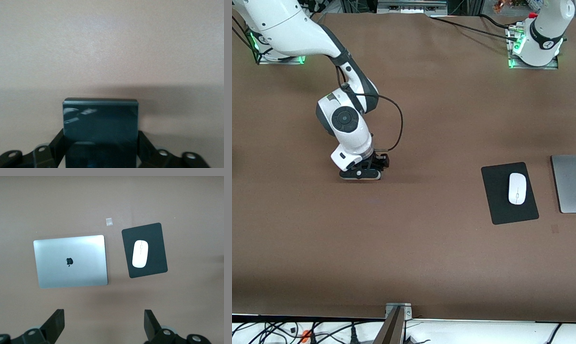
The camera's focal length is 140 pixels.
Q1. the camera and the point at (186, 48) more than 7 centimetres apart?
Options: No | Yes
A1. Yes

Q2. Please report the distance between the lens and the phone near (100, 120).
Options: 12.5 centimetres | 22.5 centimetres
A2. 12.5 centimetres

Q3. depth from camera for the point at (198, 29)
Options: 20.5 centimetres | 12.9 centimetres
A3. 12.9 centimetres

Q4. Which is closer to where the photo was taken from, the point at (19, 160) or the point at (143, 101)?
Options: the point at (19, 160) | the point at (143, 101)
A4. the point at (19, 160)

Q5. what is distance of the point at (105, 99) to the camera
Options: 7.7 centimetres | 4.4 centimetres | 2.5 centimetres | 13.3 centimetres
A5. 13.3 centimetres

